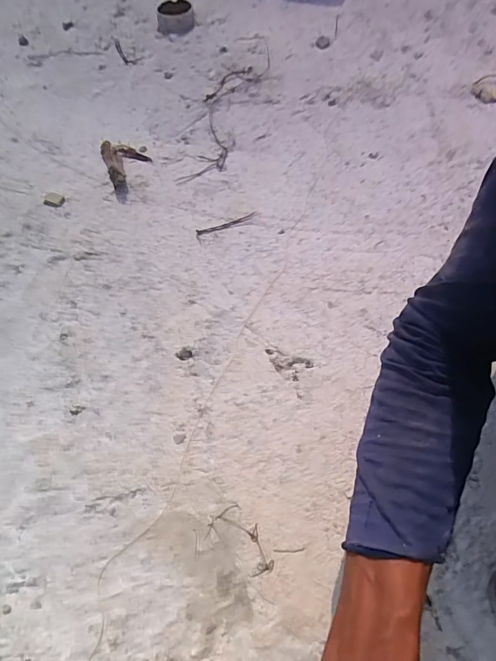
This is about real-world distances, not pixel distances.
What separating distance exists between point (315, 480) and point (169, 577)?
0.18m

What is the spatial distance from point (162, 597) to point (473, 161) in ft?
2.71

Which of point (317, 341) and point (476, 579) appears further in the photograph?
point (317, 341)

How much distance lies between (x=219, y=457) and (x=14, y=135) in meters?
0.82

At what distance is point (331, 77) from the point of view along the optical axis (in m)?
0.91

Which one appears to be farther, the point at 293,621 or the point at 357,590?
the point at 293,621

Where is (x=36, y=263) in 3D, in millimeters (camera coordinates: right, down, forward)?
(-341, -107, 684)

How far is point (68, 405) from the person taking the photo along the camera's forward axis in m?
0.55

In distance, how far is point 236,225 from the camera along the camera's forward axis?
2.296 feet

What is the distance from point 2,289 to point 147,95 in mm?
552

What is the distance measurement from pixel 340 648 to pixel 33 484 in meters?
0.39

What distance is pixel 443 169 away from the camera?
748mm

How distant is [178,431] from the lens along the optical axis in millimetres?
515

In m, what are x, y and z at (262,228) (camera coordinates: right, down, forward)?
(0.024, -0.167, 0.696)

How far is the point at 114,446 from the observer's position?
20.15 inches

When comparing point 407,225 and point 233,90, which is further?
point 233,90

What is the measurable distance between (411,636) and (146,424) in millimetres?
362

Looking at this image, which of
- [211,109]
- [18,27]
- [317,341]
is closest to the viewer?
[317,341]

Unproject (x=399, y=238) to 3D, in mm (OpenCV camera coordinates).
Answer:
(237, -144, 668)

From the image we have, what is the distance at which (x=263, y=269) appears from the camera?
2.126ft

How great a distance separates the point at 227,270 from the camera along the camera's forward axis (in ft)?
2.14

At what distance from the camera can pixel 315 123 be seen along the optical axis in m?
0.85

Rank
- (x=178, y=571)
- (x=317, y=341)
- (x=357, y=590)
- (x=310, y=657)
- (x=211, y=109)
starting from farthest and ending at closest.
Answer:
(x=211, y=109) > (x=317, y=341) > (x=178, y=571) > (x=310, y=657) > (x=357, y=590)
